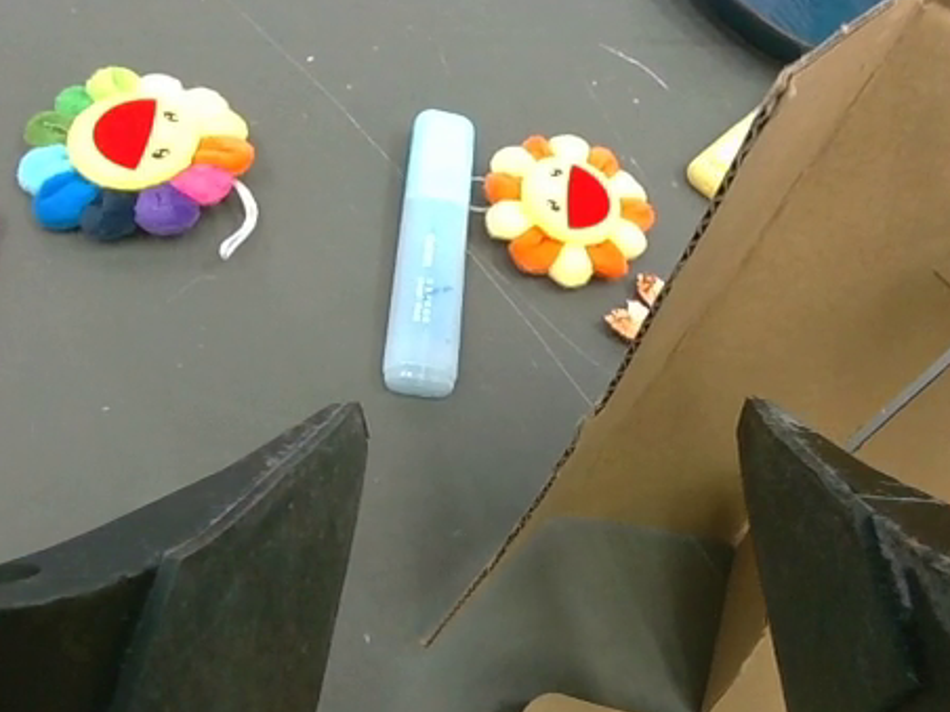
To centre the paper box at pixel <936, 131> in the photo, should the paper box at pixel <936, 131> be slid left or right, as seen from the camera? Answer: left
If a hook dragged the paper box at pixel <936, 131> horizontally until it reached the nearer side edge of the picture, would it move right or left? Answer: right
